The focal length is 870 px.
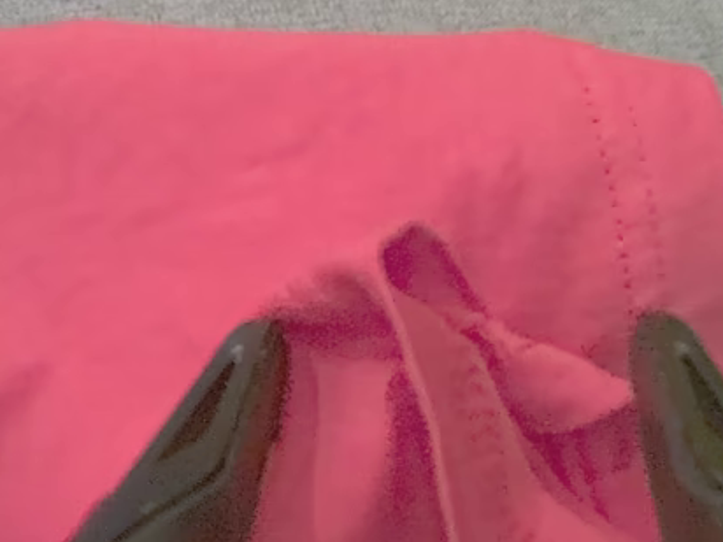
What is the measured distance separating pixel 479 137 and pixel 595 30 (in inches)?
2.62

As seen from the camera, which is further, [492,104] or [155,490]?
[492,104]

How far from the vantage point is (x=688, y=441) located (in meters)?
0.084

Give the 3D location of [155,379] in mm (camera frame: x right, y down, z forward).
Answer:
(-28, 15, 122)

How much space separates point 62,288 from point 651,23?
0.387 ft

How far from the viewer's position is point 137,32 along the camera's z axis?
134 millimetres

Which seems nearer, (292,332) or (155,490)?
(155,490)

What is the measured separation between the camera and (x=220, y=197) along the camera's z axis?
128 millimetres

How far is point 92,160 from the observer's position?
0.434 feet

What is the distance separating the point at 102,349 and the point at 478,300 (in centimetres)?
5.4

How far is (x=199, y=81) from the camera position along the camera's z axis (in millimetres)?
128

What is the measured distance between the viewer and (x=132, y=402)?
121 millimetres

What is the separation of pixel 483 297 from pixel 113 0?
10.1cm

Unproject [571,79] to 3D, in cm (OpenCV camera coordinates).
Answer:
(2.8, -2.6, 11.3)

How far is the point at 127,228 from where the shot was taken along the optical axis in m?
0.131

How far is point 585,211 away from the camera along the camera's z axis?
0.111 m

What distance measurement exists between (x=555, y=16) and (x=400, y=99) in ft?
0.207

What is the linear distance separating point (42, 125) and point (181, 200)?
0.081 feet

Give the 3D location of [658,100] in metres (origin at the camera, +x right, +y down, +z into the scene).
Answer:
(0.039, -0.023, 0.111)

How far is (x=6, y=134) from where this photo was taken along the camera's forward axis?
135mm
